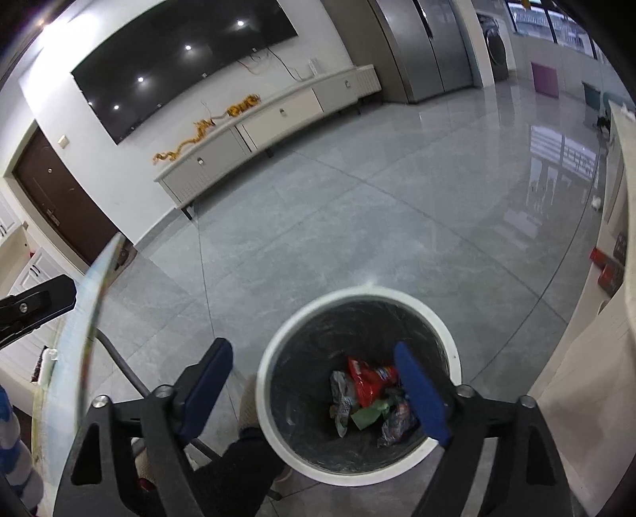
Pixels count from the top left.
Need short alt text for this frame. Gripper over a lined bin indoors
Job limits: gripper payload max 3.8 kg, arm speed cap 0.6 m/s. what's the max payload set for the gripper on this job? The gripper payload max is 3.8 kg.
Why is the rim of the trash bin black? The rim is actually white; it's the liner inside that's dark.
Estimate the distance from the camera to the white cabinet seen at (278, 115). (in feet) 4.6ft.
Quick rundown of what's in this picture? A wrist-view shot of a gripper with blue finger pads above a round bin holding a few wrappers, in a room with glossy grey floor tiles, a wall-mounted TV and a long low cabinet.
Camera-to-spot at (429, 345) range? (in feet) 0.9ft.
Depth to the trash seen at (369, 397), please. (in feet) 1.2ft.
